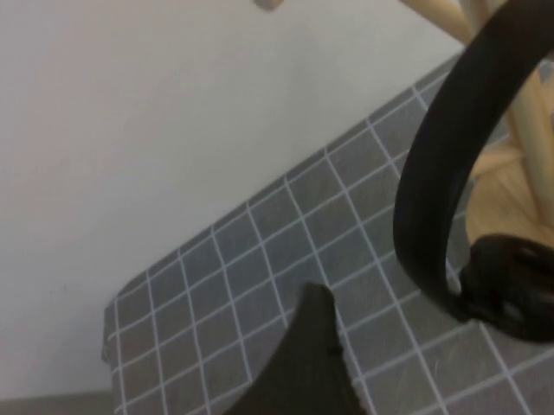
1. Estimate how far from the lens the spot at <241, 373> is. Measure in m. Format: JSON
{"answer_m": 0.466}
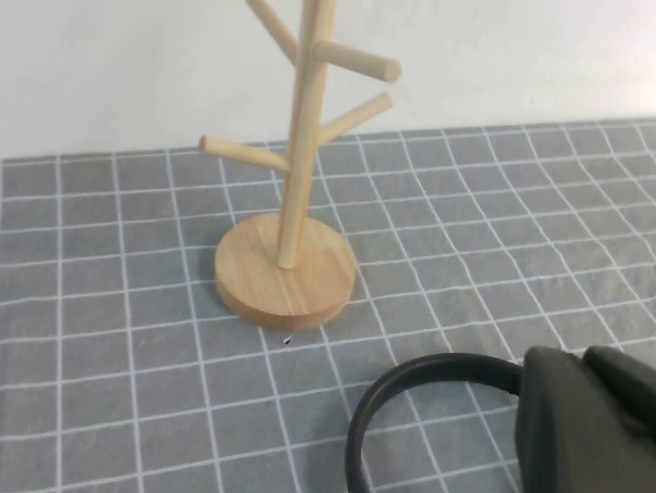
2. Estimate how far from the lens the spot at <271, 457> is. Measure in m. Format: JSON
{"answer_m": 0.440}
